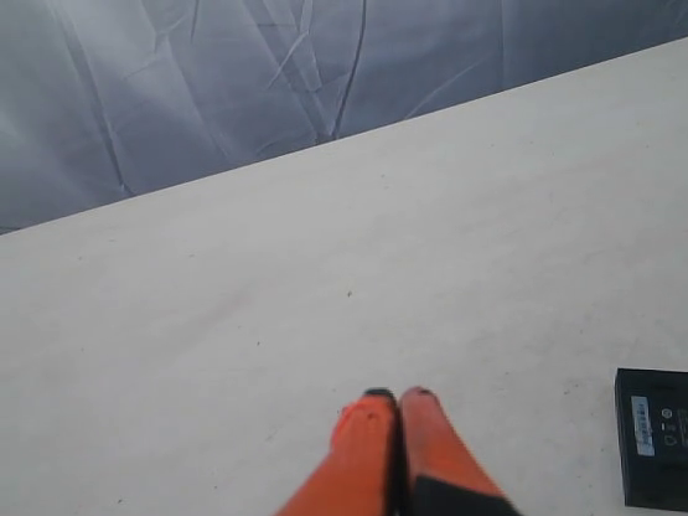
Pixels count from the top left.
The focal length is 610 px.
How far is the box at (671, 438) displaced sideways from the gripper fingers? Right by 16.2 centimeters.
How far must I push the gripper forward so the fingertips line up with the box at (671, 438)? Approximately 20.6 centimeters.
